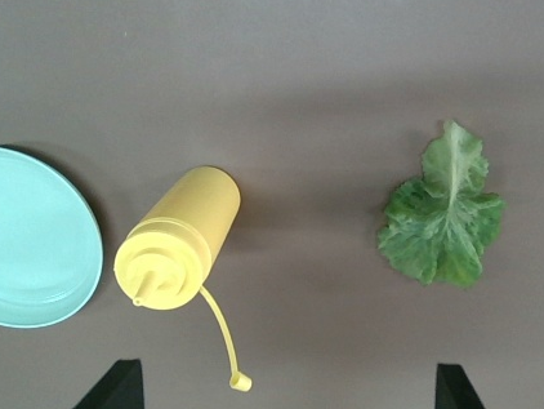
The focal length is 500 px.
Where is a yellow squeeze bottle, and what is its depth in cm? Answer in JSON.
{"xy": [166, 256], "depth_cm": 33.6}
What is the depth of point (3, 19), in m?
0.451
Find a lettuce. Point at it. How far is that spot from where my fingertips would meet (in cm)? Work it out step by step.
Where the fingertips would meet: at (293, 376), depth ≈ 16.4 cm
Lettuce: at (442, 221), depth ≈ 48.6 cm
Ahead = object depth − fingertip depth = 48.6 − 16.4 = 32.2 cm
Right of the fingertips ≈ 12.4 cm
Down from the fingertips ≈ -3.4 cm
Distance = √(ahead² + right² + down²) = √(32.2² + 12.4² + (-3.4)²) = 34.7 cm
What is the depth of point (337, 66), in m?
0.457
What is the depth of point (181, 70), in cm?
46.2
